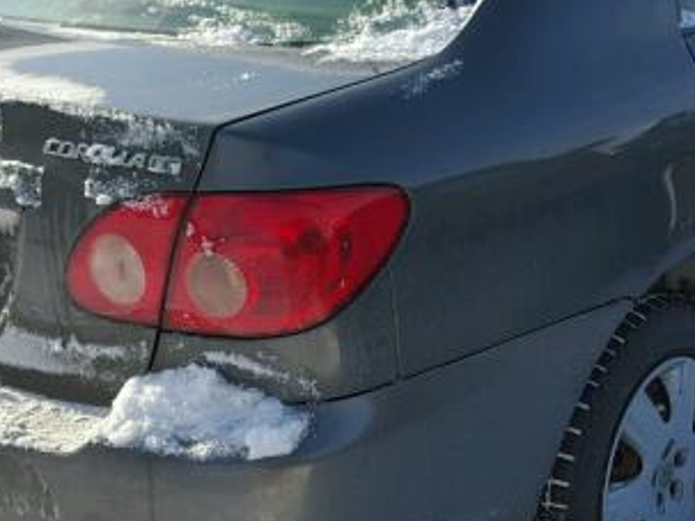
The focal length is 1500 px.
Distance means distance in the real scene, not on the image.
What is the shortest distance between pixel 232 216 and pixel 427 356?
15.0 inches

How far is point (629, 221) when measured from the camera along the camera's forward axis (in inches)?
106

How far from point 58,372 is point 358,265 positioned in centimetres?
54

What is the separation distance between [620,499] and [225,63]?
1111 mm

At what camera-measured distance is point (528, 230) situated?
2483 millimetres

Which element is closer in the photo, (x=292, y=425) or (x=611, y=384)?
(x=292, y=425)

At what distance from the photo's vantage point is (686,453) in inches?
118

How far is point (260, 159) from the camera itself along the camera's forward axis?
7.27 ft

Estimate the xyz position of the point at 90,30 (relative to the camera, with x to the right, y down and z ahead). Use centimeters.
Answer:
(-49, -44, 286)

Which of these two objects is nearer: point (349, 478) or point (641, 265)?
point (349, 478)

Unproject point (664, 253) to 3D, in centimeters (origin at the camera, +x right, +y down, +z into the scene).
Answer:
(59, -1, 278)

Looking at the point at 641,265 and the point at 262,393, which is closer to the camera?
the point at 262,393

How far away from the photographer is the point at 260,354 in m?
2.24

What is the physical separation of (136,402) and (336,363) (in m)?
0.31

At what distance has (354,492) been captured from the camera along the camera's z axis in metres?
2.26

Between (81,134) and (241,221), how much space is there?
12.6 inches

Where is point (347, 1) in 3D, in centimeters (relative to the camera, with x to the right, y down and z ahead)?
(0, -48, 278)

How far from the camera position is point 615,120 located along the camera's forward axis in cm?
266

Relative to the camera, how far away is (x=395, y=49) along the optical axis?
8.29 feet

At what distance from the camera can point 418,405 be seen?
91.3 inches

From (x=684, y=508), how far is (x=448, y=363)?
0.91 metres
